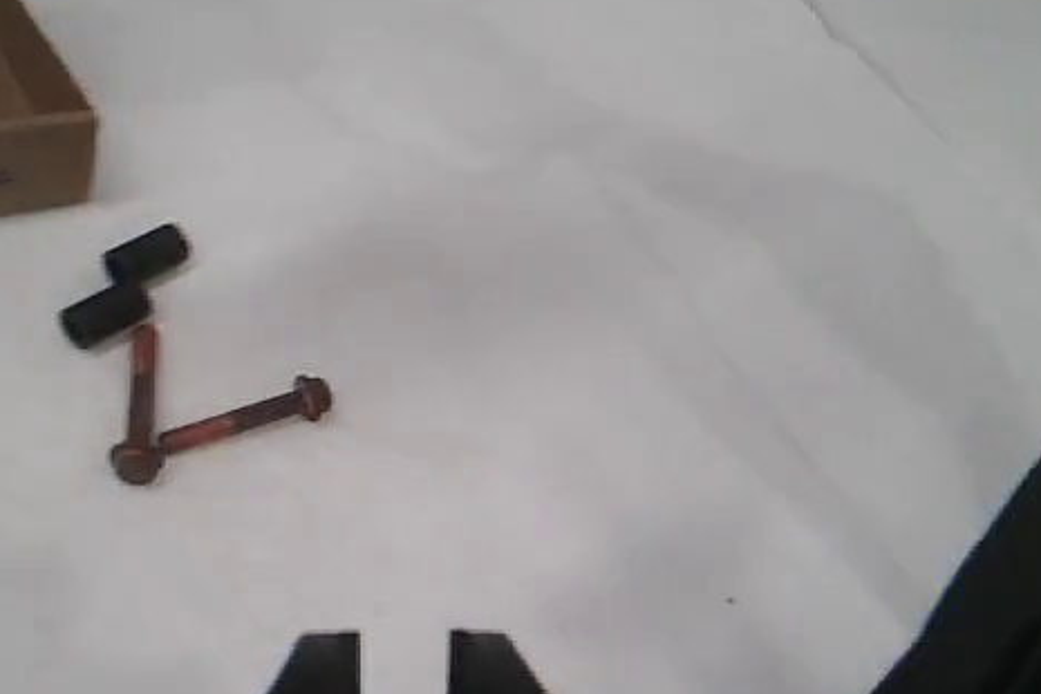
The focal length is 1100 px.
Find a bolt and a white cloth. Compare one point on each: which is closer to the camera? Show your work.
Bolt: at (310, 399), depth ≈ 44.4 cm
White cloth: at (697, 350), depth ≈ 55.4 cm
Comparison: 44.4 < 55.4
Closer to the camera: bolt
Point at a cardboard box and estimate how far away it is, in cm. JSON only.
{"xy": [16, 144], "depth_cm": 42.2}
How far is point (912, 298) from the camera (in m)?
0.636
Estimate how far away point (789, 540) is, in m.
0.508
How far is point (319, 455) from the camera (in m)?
0.447
